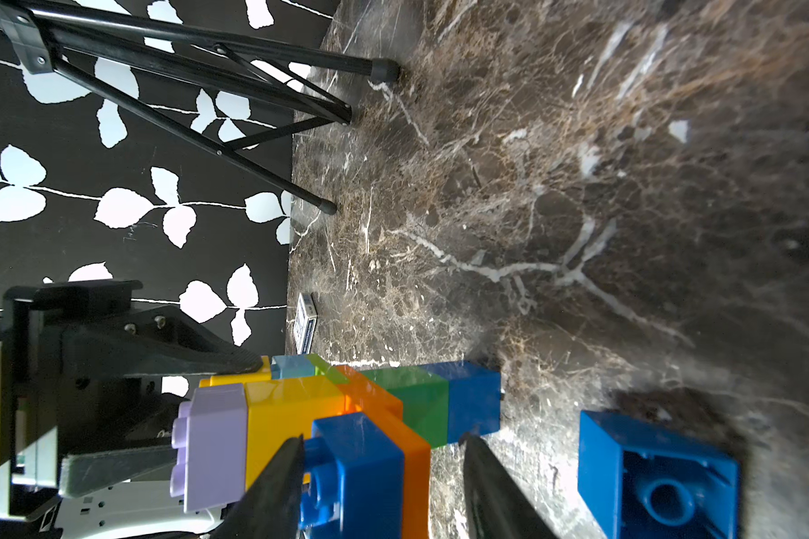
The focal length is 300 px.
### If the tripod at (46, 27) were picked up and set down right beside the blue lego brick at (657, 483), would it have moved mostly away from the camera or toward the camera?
toward the camera

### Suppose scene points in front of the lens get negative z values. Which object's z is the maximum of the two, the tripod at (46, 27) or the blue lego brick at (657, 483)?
the blue lego brick

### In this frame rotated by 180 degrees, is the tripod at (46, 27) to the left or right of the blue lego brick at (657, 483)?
right

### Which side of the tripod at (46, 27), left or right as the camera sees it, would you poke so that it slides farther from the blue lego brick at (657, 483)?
right

